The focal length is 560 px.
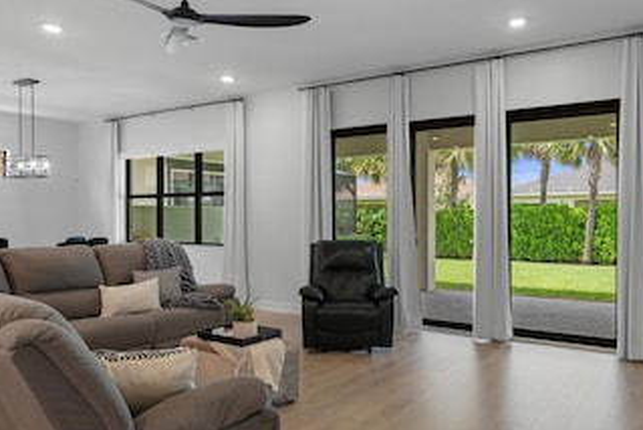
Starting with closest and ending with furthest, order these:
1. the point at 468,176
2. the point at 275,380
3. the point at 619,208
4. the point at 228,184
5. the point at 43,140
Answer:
the point at 275,380 < the point at 619,208 < the point at 468,176 < the point at 228,184 < the point at 43,140

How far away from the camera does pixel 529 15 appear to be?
15.0ft

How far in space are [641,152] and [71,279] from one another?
5.22m

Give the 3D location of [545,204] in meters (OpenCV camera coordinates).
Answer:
(2.58, -0.11, 6.15)

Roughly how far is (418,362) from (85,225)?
7694 mm

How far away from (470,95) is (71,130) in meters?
7.71

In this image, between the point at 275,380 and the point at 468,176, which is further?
the point at 468,176

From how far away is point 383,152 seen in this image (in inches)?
273

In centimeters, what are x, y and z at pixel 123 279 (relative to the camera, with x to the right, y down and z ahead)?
(-186, 62, 564)

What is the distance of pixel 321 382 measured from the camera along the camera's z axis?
447cm

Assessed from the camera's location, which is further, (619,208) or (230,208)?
(230,208)

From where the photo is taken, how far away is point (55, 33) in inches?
219

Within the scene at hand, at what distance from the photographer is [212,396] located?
2.22m

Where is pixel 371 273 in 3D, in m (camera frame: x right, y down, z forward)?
(0.55, 0.61, 5.78)

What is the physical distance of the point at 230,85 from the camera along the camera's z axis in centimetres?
753

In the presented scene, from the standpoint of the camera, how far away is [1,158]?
9814 mm

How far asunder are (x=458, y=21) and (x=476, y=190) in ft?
5.69

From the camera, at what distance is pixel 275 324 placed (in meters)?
6.91

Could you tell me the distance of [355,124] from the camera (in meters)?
6.99

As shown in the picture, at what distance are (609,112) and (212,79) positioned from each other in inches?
184

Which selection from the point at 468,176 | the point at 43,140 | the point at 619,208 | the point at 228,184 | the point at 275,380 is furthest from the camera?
the point at 43,140

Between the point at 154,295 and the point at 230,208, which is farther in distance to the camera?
the point at 230,208

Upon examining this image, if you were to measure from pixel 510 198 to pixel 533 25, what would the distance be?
1.75 meters
